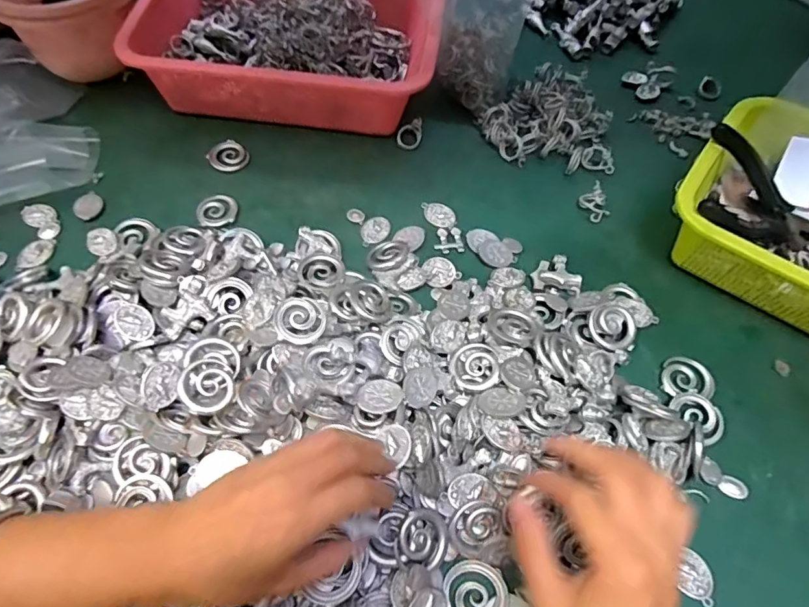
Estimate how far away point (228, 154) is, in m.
0.52
